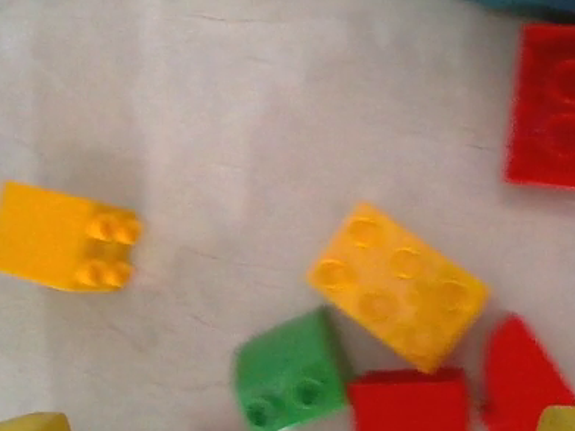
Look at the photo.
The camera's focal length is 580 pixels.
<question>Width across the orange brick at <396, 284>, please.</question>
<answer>~0.031 m.</answer>
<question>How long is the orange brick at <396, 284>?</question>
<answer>~0.047 m.</answer>
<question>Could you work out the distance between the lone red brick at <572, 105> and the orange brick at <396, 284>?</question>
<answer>~0.072 m.</answer>
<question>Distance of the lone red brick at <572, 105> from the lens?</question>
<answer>~0.164 m.</answer>
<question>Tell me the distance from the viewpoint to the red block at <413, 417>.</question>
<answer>~0.157 m.</answer>
